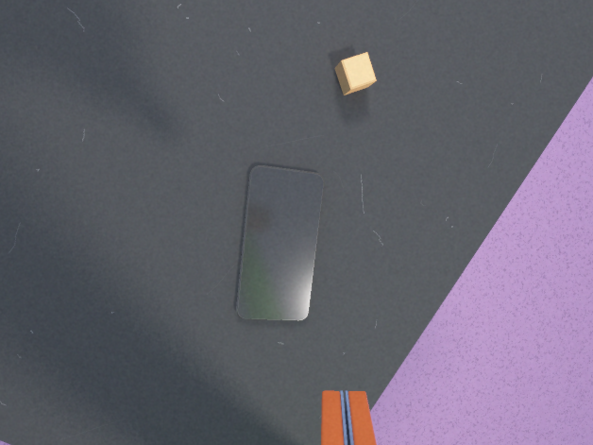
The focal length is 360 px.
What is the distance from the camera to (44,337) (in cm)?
34.6

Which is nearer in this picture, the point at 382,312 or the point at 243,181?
the point at 243,181

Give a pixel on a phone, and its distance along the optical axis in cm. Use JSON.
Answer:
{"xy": [279, 244], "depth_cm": 35.9}

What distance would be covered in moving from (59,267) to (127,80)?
0.175m

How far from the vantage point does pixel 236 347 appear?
372mm

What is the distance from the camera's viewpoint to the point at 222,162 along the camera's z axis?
0.350 meters

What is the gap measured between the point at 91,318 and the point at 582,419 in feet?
5.781

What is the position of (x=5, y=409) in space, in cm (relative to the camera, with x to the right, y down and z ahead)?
(-25.6, 16.6, 34.8)

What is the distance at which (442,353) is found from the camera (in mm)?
1201

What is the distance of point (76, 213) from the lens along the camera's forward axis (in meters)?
0.338

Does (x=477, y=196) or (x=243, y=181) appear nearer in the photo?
(x=243, y=181)

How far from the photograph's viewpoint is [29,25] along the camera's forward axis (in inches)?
12.46

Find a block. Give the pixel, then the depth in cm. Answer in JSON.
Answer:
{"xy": [355, 74], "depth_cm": 33.2}

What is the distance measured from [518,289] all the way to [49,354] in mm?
1335

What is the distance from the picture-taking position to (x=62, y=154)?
33.1 centimetres

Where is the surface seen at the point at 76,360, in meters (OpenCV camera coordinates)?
(-0.198, 0.126, 0.352)

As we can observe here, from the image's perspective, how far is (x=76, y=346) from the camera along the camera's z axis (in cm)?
35.1

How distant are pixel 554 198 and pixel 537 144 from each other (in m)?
1.018
